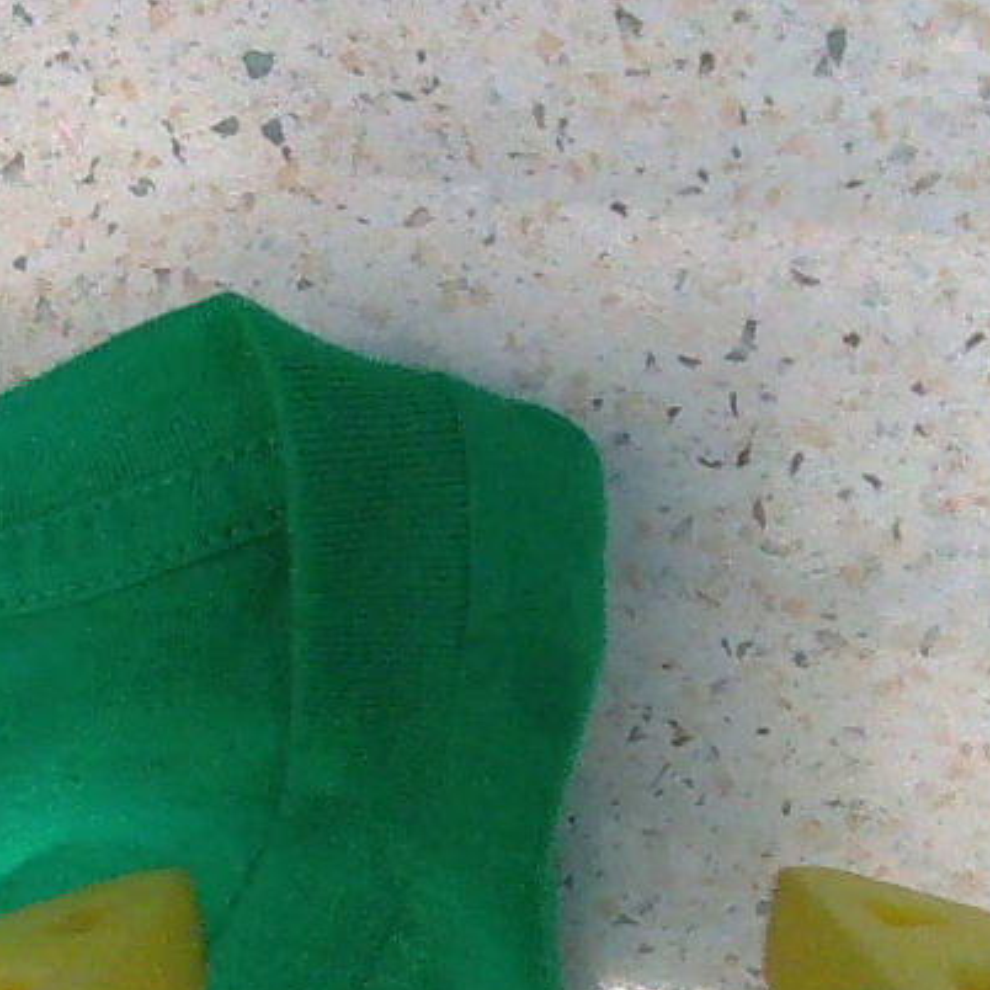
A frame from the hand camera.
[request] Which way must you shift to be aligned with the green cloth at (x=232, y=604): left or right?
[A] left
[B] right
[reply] A
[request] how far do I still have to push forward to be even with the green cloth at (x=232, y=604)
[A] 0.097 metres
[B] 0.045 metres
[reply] B
